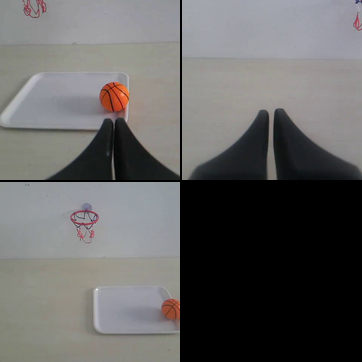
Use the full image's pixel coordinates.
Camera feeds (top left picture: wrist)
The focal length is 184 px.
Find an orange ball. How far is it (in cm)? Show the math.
Location: (114, 96)
Opposite edges: (114, 82), (114, 112)
Span in the image = 112 - 82 = 30 px
True span ≈ 5.8 cm
Depth = focal length · true span / span in the image = 184 · 5.8 / 30 = 35.6 cm
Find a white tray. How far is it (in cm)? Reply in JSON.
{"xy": [56, 101], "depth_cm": 42.6}
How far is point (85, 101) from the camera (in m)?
0.418
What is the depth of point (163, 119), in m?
0.353
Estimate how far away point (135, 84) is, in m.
0.454
